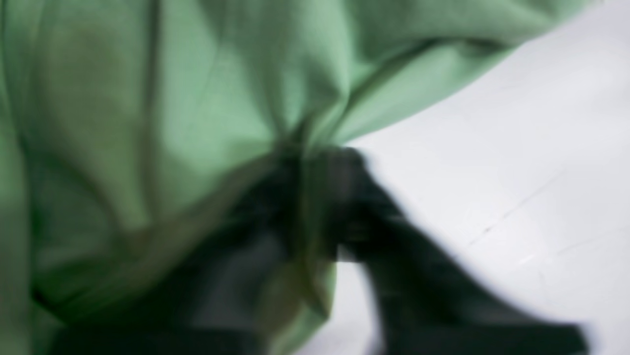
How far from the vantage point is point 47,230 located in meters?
0.10

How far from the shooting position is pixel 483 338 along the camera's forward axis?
0.04m

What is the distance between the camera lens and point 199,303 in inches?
2.10

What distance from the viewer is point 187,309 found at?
0.170 ft

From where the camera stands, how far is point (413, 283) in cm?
6.0

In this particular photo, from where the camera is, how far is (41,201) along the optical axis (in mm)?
96

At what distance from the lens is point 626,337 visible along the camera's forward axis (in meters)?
0.10

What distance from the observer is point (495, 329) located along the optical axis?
4.1 cm
